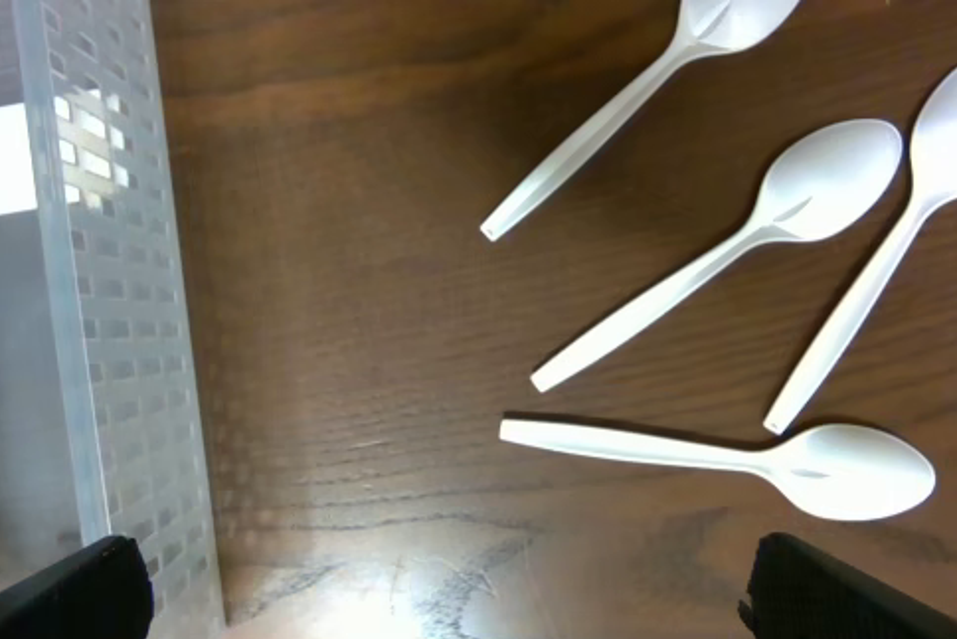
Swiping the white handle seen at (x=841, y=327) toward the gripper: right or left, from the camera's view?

Left

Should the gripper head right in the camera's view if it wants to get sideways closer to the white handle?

Yes

